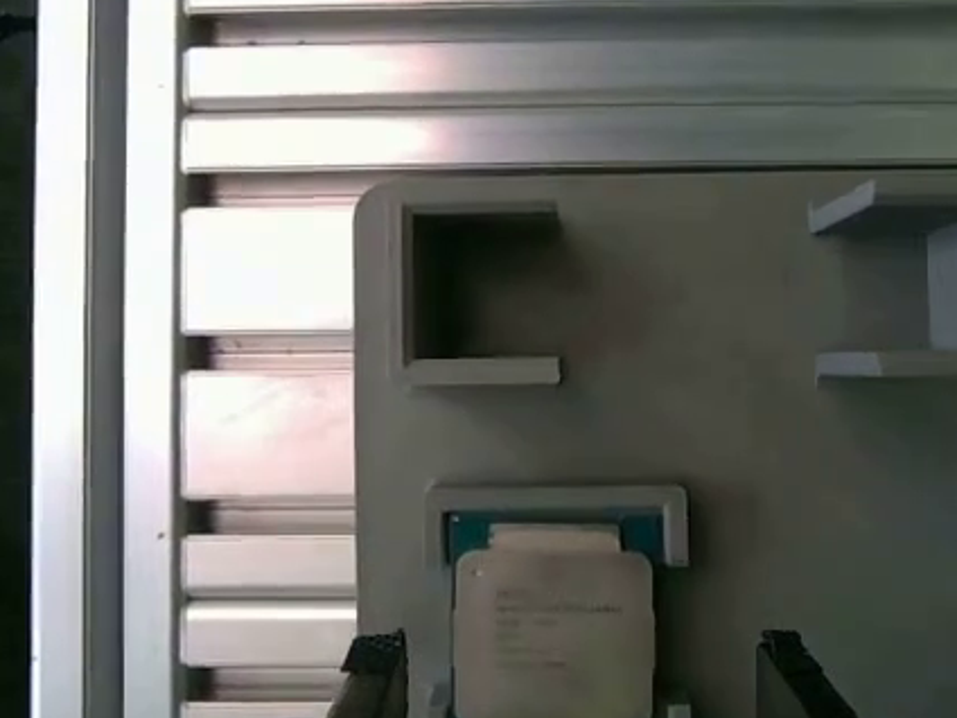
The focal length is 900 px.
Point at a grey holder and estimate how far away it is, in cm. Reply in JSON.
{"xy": [949, 258], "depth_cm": 20.0}
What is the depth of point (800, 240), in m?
0.211
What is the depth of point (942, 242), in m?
0.202
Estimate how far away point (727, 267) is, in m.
0.211
